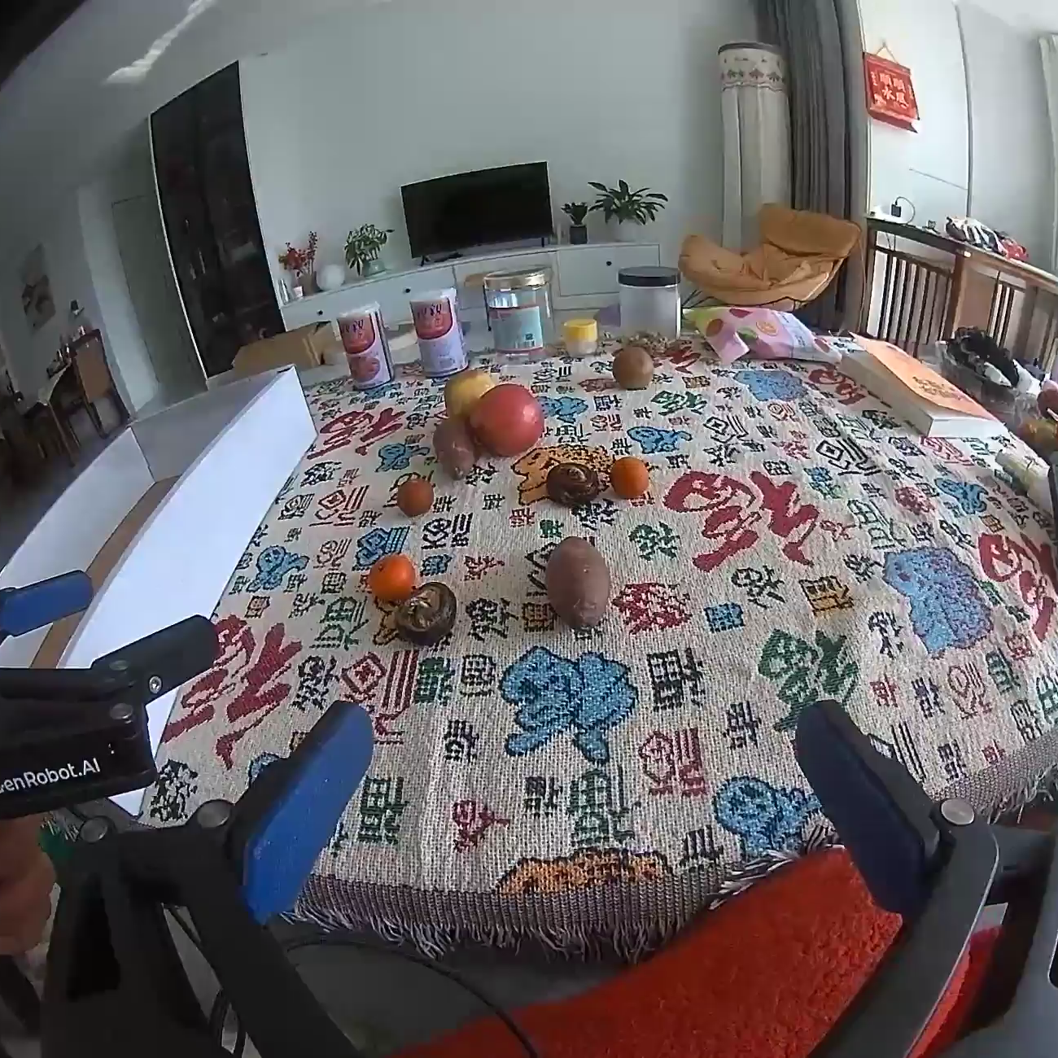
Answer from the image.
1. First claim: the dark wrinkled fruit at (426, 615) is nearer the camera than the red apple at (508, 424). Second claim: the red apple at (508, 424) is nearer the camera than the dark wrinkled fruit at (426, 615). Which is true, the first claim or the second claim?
the first claim
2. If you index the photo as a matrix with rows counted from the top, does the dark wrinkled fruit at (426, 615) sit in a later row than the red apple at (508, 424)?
yes
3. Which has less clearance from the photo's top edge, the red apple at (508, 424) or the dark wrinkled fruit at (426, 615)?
the red apple
